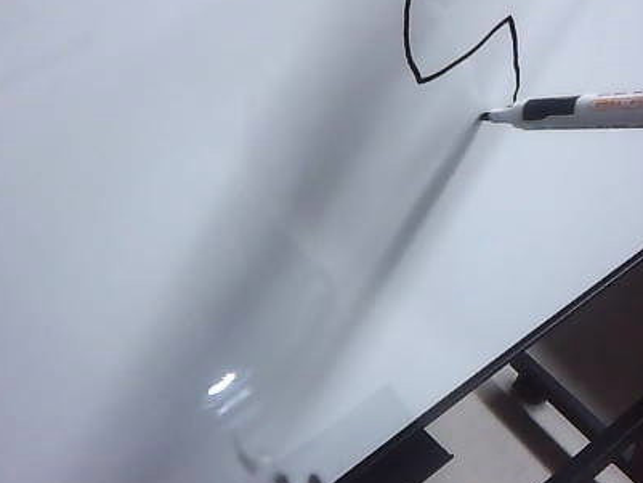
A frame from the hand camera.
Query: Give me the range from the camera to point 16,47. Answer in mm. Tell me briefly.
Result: Estimated at 218 millimeters.
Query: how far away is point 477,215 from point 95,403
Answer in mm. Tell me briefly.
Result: Straight line: 220 millimeters.
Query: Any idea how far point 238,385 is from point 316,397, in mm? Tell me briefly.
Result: Estimated: 64 millimeters.
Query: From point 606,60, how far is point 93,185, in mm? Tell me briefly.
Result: 285 millimeters
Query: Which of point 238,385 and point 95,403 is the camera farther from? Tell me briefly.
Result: Looks like point 238,385.
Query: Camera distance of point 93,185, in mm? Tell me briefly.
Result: The depth is 259 millimeters.
